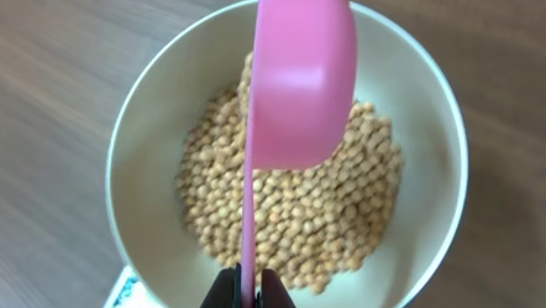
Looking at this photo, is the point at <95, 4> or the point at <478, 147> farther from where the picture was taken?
the point at <95, 4>

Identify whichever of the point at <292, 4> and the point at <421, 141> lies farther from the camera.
the point at <421, 141>

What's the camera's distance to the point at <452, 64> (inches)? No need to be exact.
about 11 inches

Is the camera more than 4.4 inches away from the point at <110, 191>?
yes

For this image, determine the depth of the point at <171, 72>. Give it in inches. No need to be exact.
about 9 inches

